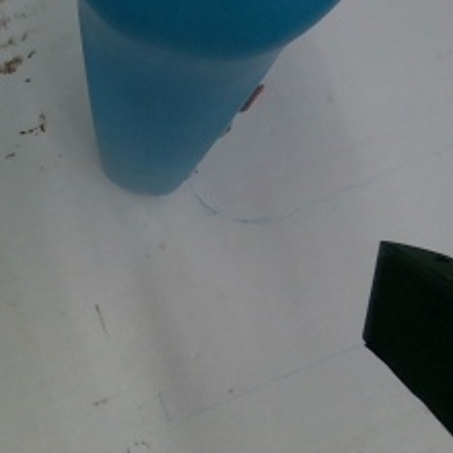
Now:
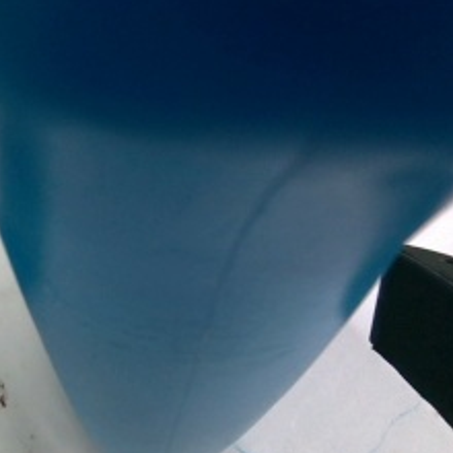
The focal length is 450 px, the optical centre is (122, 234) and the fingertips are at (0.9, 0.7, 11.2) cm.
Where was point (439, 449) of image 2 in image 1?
[328, 228]
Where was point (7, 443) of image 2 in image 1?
[42, 156]
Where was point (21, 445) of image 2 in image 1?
[51, 159]
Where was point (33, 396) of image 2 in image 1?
[66, 129]
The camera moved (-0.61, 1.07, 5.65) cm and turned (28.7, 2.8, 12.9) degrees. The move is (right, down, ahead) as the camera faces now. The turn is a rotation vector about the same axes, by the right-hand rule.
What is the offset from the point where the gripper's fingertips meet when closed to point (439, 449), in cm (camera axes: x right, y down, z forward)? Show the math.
Match in image 1: (328, 228)
Lens distortion: small
Corrected for the turn = (328, 228) rotated by (-28.7, -2.8, -12.9) degrees = (341, 417)
Parallax in x = 341 - 439 = -98 px
Pixels from centre = 341 - 122 = 219 px
Depth = (focal length * move right - pixels from centre * move ahead) / parallax = (450 * (-0.61) - 219 * 5.65) / (-98) = (-274.5 - 1237.35) / (-98) = -1511.85 / (-98) = 15.4 cm
Right of the camera: about 11.0 cm
Down from the camera: about 7.5 cm
From the fingertips = (right, down, depth) - fingertips = (11.0, 7.5, 15.4) - (0.9, 0.7, 11.2) = (10.1, 6.8, 4.2) cm
Between the fingers? no
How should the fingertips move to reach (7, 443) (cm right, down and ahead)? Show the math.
Match in image 1: (42, 156)
Lens distortion: small, but the point shifts too little to triangulate reliably
Depth by eye: about 15.0 cm
Right of the camera = (x - centre x) * depth / focal length = (7 - 122) * 15.0 / 450 = -3.8 cm
Down from the camera = (y - centre y) * depth / focal length = (443 - 234) * 15.0 / 450 = 7.0 cm
From the fingertips = (right, down, depth) - fingertips = (-3.8, 7.0, 15.0) - (0.9, 0.7, 11.2) = (-4.7, 6.3, 3.8) cm
Between the fingers? no
